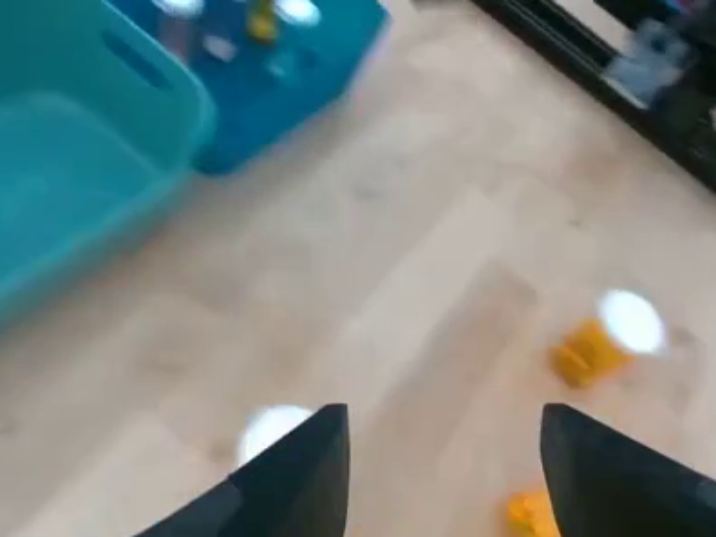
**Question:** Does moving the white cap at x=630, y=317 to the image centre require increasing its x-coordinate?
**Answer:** no

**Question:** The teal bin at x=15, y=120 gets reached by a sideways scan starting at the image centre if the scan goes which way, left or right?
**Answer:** left

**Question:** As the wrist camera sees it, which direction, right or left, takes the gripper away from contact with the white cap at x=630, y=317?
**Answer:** left

